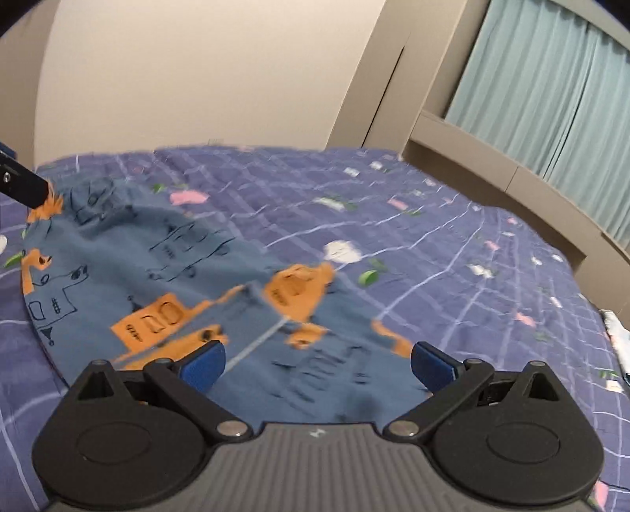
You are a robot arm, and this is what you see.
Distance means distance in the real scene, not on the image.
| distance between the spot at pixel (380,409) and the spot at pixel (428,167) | 1.951 m. |
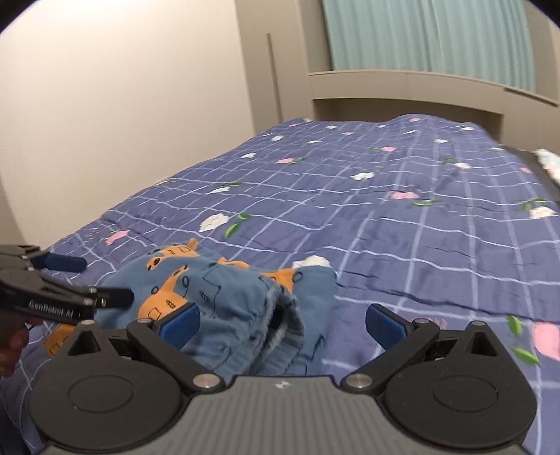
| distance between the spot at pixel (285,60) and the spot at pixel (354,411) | 2.079 m. |
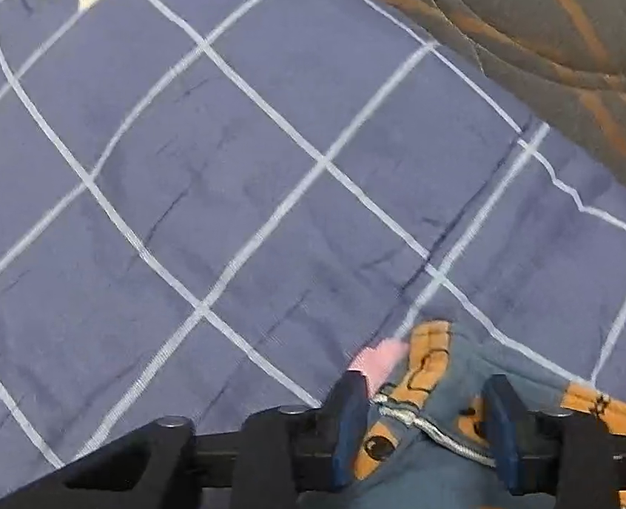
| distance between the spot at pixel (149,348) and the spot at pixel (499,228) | 0.130 m. |
